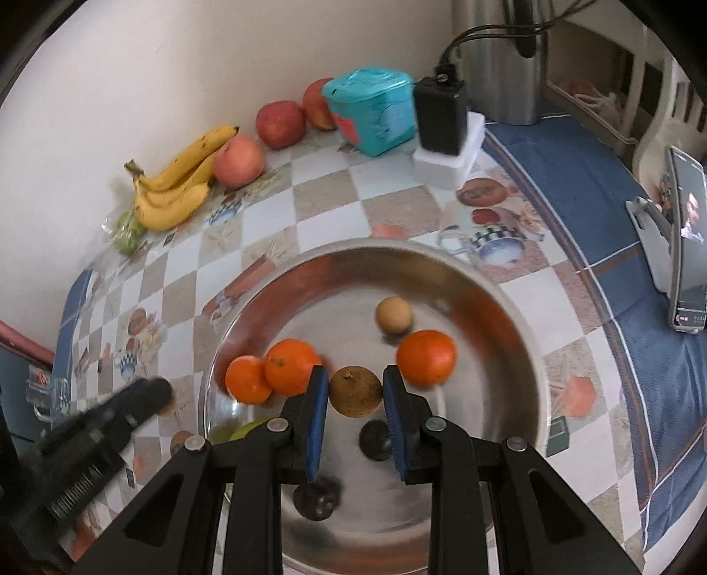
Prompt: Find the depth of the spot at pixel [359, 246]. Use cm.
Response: ~18.8 centimeters

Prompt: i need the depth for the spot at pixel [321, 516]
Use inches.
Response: ~5.3 inches

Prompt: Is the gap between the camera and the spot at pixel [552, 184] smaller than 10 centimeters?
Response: No

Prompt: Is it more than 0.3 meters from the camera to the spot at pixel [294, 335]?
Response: No

